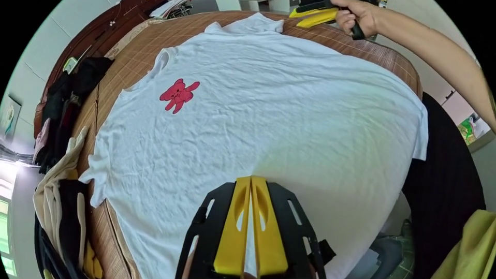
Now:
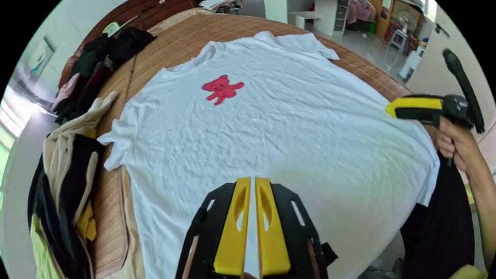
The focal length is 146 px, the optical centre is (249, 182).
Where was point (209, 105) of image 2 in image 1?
[169, 115]
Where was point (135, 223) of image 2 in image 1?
[130, 253]
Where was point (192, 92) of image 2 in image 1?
[151, 106]
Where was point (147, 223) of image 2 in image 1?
[139, 251]
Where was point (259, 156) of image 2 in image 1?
[225, 155]
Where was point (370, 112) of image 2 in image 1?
[339, 76]
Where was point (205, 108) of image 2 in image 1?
[165, 120]
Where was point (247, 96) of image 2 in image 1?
[204, 94]
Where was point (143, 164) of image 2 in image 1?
[121, 194]
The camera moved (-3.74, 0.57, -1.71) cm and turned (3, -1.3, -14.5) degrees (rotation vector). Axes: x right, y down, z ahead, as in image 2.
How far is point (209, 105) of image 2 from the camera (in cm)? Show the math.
In image 1: (169, 115)
Lens distortion: too large to triangulate
Depth: about 29.7 cm
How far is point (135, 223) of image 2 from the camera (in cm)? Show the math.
In image 1: (130, 253)
Lens distortion: too large to triangulate
Depth: about 23.5 cm
